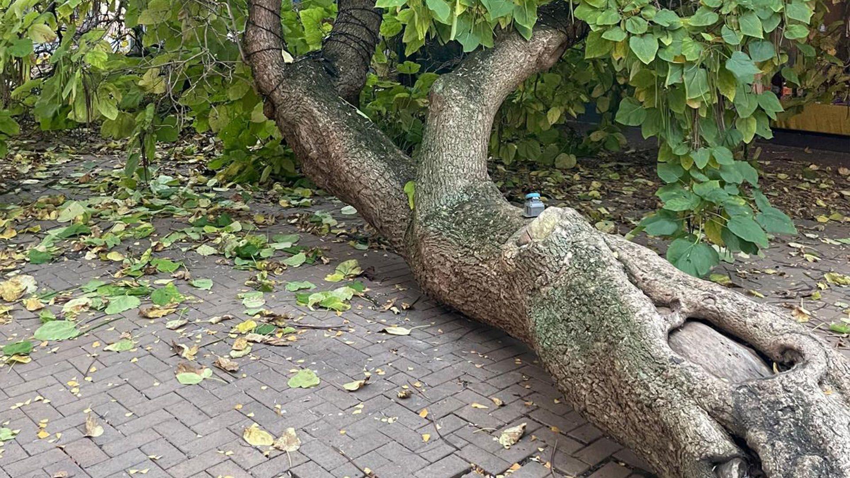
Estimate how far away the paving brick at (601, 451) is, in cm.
298.2
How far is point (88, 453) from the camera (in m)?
2.930
